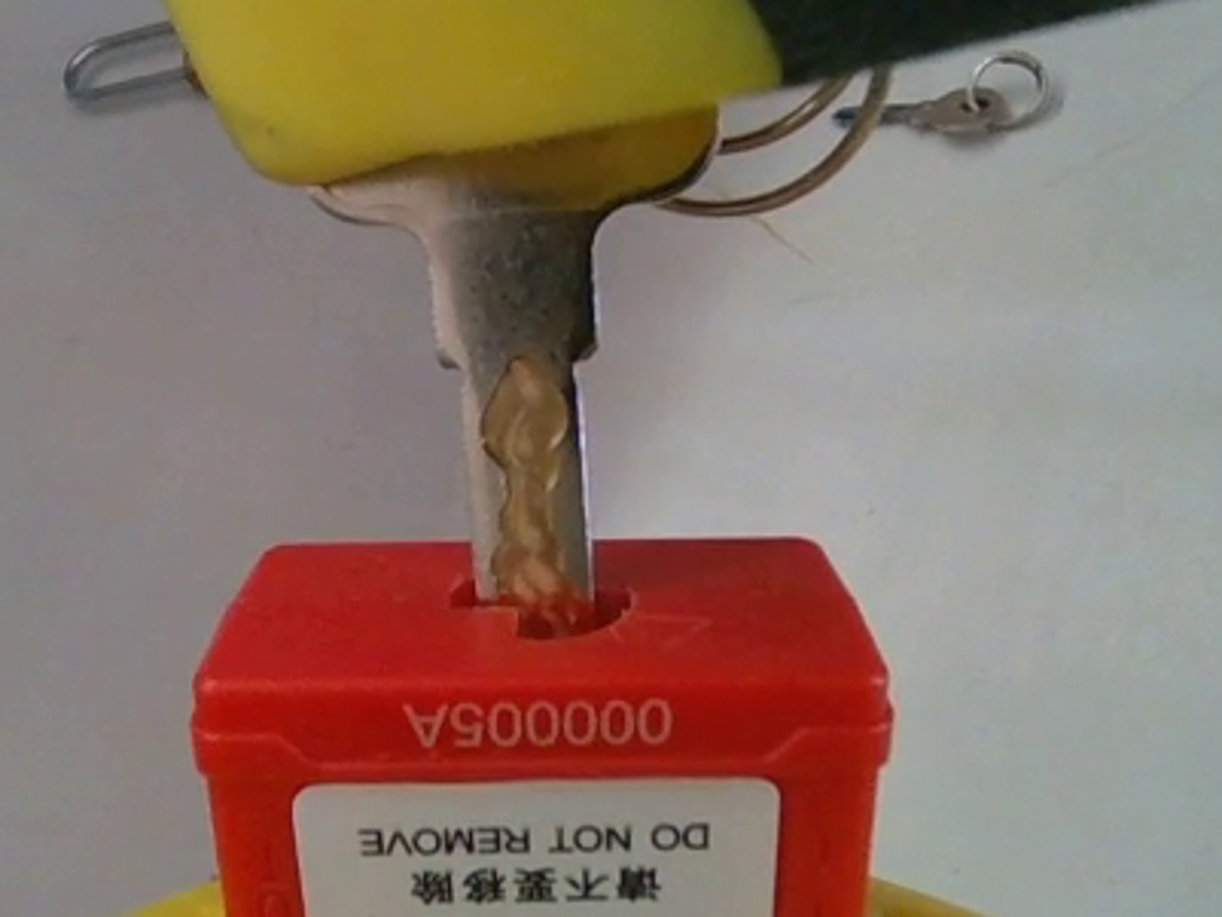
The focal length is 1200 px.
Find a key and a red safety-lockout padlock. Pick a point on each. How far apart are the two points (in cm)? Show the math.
Key: at (510, 220), depth ≈ 7.0 cm
Red safety-lockout padlock: at (543, 881), depth ≈ 6.8 cm
Offset in the image plane ≈ 3.8 cm
Depth offset = 7.0 - 6.8 = 0.2 cm
Distance = √(offset in the image plane² + depth offset²) = √(3.8² + 0.2²) = 3.8 cm
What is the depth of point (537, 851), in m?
0.067
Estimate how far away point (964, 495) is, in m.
0.210
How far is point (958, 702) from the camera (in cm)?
19.5
